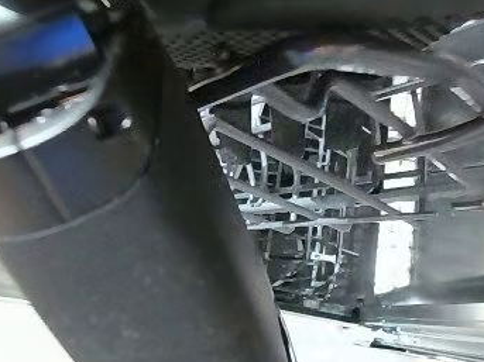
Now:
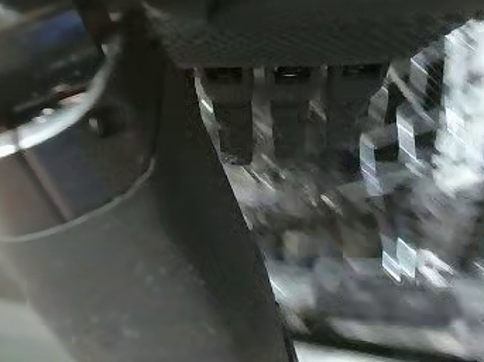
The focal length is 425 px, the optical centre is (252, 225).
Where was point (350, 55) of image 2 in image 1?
on the gripper
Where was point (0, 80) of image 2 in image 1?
on the gripper
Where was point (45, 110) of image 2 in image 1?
on the gripper
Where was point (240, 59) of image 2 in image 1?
on the gripper
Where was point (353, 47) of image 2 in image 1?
on the gripper
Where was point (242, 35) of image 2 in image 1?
on the gripper
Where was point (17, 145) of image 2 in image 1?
on the gripper
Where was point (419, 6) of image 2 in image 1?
on the gripper
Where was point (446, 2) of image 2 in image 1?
on the gripper
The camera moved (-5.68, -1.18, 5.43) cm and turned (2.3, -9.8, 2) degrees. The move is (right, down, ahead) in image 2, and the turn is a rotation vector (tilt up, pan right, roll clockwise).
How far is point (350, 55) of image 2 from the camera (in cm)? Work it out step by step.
Same point in image 1: it moves with the camera, so can't triangulate
Estimated depth ≈ 7.0 cm
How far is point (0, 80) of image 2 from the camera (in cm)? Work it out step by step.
Same point in image 1: it moves with the camera, so can't triangulate
Estimated depth ≈ 5.1 cm
